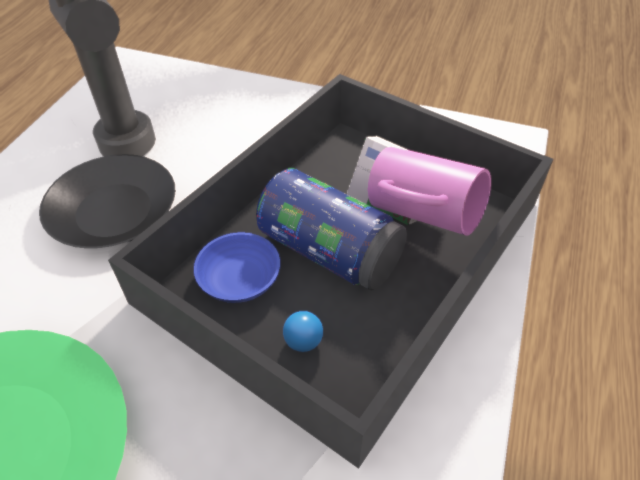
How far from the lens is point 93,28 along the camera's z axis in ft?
2.066

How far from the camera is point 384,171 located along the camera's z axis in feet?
1.937

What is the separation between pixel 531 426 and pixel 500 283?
0.880 m

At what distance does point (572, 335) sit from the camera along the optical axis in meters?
1.515

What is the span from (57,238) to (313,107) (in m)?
0.348

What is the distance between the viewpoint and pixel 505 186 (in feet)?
2.314

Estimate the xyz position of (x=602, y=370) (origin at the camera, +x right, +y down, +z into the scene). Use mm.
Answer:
(723, 334, 1447)

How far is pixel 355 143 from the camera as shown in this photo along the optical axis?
2.568 ft

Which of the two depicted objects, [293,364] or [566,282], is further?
[566,282]

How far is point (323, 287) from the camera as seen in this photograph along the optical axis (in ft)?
2.041

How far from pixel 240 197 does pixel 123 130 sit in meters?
0.197

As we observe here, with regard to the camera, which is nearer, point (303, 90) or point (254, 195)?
point (254, 195)

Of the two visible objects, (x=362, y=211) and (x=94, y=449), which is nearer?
(x=94, y=449)

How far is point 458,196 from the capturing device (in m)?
0.545

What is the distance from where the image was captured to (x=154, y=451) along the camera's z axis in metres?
0.508

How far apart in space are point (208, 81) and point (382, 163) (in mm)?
417

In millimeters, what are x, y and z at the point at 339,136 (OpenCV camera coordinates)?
(27, -145, 793)
